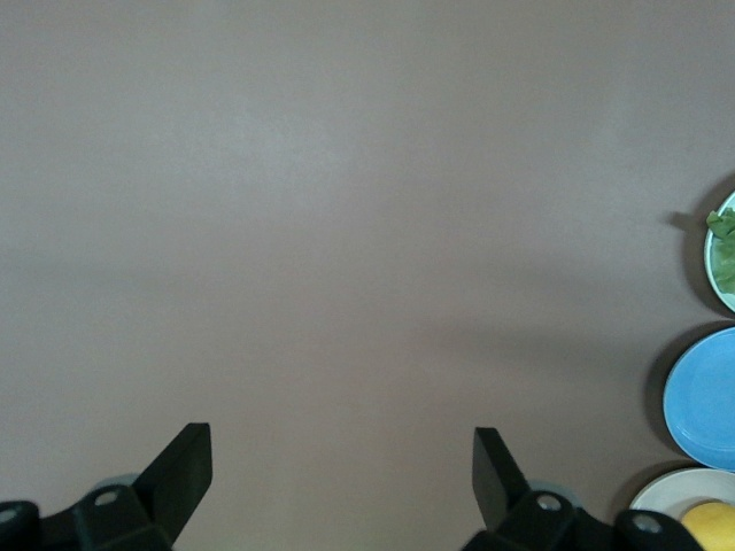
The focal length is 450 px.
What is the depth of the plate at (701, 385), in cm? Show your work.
Real size ~ 16.0 cm
Opposite edges: (698, 342), (698, 462)
Apparent size = 462 - 342 = 120 px
Depth = focal length * real size / apparent size = 450 * 16.0 / 120 = 60.0 cm
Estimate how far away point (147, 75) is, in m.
0.572
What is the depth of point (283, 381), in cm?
63.0
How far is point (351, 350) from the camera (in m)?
0.614
